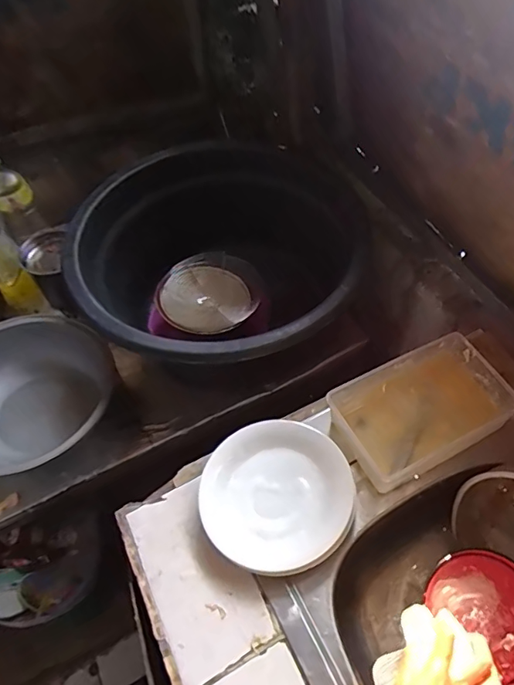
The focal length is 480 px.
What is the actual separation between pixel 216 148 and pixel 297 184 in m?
0.178

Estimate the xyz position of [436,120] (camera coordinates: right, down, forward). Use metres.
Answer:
(0.291, -0.351, 0.754)

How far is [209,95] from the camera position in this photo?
1.221 meters

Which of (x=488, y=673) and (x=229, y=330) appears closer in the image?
(x=488, y=673)

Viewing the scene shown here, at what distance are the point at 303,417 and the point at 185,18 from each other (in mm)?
1141

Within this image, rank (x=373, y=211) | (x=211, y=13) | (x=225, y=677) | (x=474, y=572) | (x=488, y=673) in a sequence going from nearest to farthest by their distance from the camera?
(x=488, y=673)
(x=225, y=677)
(x=474, y=572)
(x=373, y=211)
(x=211, y=13)

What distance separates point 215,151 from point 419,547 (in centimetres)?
83.0

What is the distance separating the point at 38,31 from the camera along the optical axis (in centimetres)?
105.1

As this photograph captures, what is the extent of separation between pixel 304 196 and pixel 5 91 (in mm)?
708

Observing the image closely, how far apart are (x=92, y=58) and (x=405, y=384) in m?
1.050

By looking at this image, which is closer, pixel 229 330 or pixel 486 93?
pixel 486 93

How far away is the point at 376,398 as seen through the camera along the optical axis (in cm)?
69.4

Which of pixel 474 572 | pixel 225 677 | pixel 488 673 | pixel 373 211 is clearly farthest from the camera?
pixel 373 211

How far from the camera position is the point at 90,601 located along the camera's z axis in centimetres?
108.2

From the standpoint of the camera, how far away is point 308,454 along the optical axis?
636 millimetres

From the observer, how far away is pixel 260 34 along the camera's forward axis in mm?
1159

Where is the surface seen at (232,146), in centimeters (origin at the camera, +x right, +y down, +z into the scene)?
(-4.0, -39.3, 101.5)

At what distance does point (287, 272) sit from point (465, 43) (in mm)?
530

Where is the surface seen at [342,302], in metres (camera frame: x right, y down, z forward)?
(0.142, -0.061, 0.757)

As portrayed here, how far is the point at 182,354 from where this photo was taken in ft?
2.340

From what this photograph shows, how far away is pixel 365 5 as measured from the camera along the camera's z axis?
84.7 centimetres

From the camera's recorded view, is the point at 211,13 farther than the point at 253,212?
Yes

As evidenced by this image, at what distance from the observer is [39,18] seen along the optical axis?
1.039m
